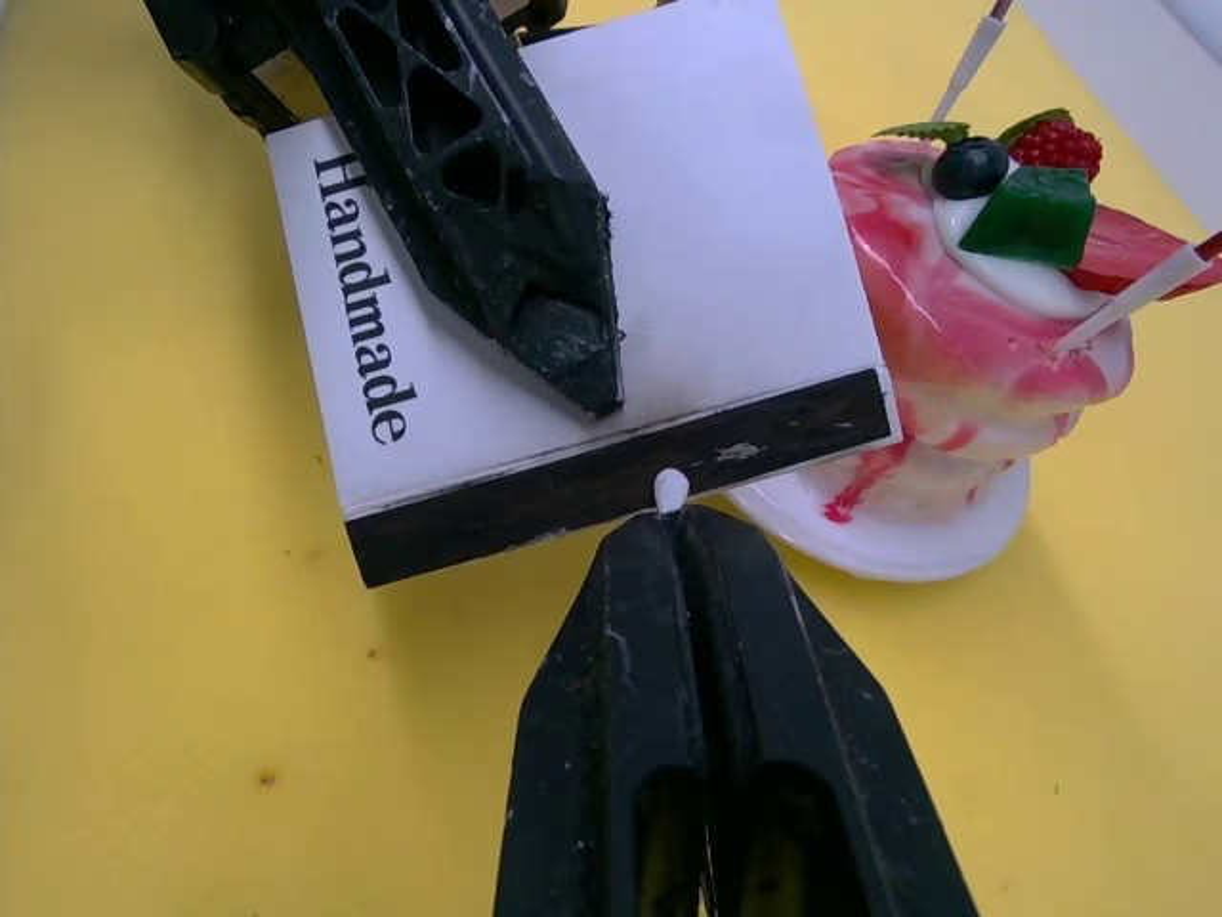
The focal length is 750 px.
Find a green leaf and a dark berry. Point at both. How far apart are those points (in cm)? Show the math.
Green leaf: pixel (1024, 125), depth ≈ 16.9 cm
Dark berry: pixel (974, 163), depth ≈ 15.8 cm
Difference in the image plane ≈ 2.2 cm
Depth difference = 16.9 - 15.8 = 1.1 cm
Total distance = sqrt(difference in the image plane^2 + depth difference^2) = sqrt(2.2^2 + 1.1^2) = 2.5 cm
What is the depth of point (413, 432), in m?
0.115
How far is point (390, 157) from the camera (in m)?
0.108
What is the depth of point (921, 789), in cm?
6.0
